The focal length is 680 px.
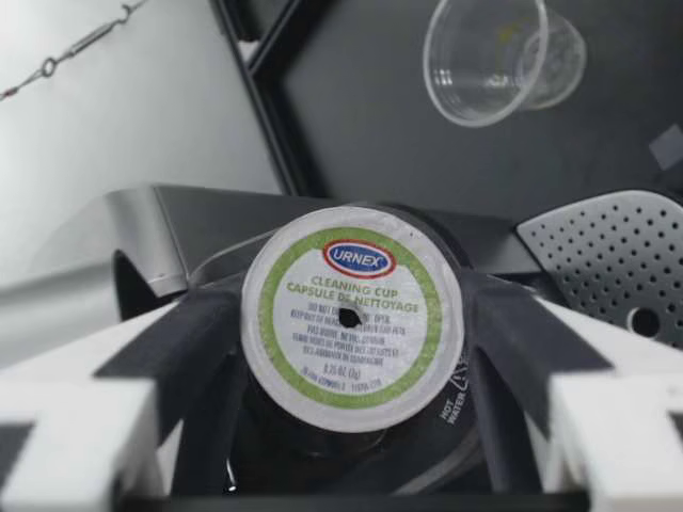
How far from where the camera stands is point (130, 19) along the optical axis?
795mm

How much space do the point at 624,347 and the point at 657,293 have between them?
33.0 cm

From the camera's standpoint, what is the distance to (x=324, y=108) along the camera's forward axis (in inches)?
24.25

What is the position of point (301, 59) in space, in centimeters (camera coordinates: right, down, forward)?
(-5.7, -18.0, 63.2)

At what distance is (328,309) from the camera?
11.3cm

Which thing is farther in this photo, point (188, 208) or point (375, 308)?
point (188, 208)

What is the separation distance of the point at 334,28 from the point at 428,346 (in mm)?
523

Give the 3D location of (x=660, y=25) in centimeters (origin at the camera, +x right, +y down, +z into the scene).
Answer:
(16.7, -12.8, 38.2)

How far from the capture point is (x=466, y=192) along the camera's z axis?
19.49 inches

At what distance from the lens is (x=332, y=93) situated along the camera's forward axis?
603mm

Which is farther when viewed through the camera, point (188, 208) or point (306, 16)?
point (306, 16)

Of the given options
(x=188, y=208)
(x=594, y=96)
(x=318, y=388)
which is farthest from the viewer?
(x=594, y=96)

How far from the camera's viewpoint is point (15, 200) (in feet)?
2.208

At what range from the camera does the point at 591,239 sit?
40.5cm

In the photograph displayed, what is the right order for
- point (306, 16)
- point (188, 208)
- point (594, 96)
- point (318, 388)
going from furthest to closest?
point (306, 16), point (594, 96), point (188, 208), point (318, 388)

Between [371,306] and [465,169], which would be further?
[465,169]

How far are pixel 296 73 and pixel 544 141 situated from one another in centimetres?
28.5

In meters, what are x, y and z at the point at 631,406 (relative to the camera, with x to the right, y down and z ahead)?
(0.025, 0.014, 0.063)

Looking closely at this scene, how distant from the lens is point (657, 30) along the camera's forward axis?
1.255 feet

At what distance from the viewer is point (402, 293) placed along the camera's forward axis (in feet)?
0.376

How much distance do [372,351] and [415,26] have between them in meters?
0.450

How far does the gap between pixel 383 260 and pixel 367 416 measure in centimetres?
2.6

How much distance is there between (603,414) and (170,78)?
0.789 meters
